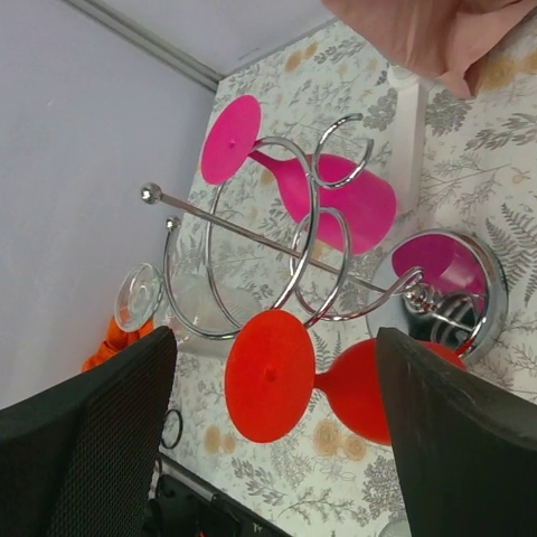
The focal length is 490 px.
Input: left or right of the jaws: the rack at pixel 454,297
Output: right
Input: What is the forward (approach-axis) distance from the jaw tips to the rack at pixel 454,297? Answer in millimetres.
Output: The rack at pixel 454,297 is 187 millimetres ahead.
